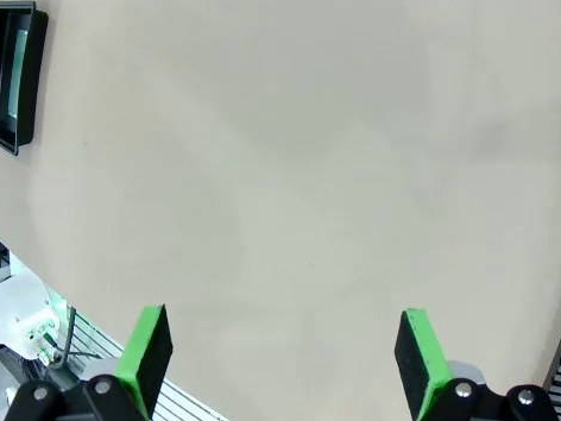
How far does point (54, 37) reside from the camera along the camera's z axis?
0.422 m

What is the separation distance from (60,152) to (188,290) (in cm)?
23.1

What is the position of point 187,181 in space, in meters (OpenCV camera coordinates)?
(-0.081, -0.025, 0.361)

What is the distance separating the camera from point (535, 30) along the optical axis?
0.698 feet

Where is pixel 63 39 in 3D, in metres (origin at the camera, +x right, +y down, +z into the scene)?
(-0.248, -0.193, 0.414)

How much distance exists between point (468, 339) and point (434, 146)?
0.137 meters

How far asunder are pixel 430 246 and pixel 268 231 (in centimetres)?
12.6

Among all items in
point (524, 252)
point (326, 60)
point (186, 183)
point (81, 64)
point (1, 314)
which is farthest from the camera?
point (1, 314)

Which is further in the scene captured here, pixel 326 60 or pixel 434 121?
pixel 326 60

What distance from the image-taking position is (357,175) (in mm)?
289

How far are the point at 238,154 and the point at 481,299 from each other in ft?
0.692

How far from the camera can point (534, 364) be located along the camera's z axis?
250 mm

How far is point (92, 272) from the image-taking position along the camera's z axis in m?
0.459

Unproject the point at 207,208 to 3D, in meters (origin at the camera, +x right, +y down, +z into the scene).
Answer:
(-0.062, -0.001, 0.357)

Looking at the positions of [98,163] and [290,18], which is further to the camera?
[98,163]

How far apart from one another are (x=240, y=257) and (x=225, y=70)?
6.00 inches

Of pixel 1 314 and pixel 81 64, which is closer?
pixel 81 64

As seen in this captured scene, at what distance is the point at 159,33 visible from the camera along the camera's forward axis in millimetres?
346

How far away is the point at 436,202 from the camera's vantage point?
267 mm

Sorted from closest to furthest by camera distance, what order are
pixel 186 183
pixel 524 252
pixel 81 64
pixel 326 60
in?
pixel 524 252, pixel 326 60, pixel 186 183, pixel 81 64

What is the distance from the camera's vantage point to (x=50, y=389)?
0.283 feet

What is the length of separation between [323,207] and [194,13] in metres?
0.194

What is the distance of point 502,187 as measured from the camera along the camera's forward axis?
244 mm
